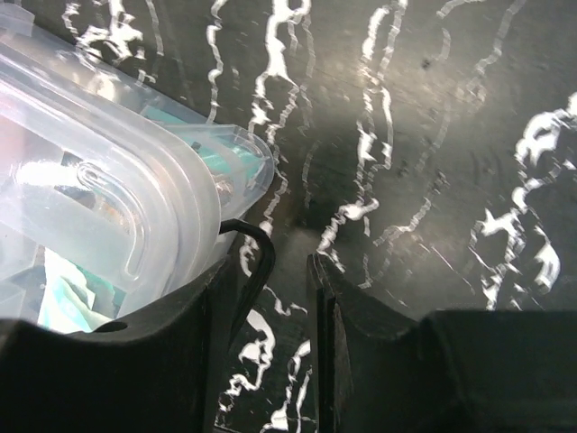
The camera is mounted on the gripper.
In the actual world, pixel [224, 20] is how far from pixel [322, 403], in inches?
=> 7.9 inches
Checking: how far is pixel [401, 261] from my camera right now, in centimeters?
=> 22.0 centimeters
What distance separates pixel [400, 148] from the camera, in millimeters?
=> 203 millimeters
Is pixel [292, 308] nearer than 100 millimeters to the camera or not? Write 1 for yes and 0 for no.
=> 0
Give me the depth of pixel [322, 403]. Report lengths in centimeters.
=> 9.9 centimeters
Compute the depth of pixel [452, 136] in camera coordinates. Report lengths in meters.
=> 0.196 meters
